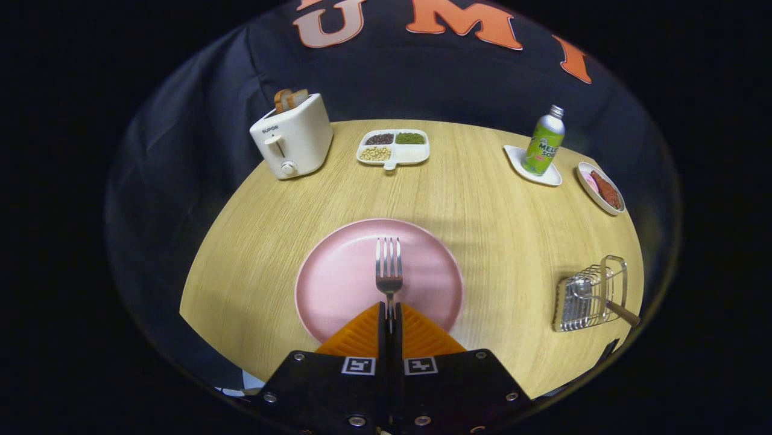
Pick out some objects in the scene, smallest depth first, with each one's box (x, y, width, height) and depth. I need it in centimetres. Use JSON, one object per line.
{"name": "pink plate", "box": [295, 219, 168, 124], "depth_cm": 24.1}
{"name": "bread slice", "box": [274, 89, 18, 25], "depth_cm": 27.8}
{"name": "bread slice", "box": [287, 89, 22, 20], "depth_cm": 28.5}
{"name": "white toaster", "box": [249, 94, 84, 85], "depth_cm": 30.7}
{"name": "white oval dish", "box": [504, 145, 58, 41], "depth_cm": 33.4}
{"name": "white divided tray", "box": [356, 129, 74, 41], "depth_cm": 39.2}

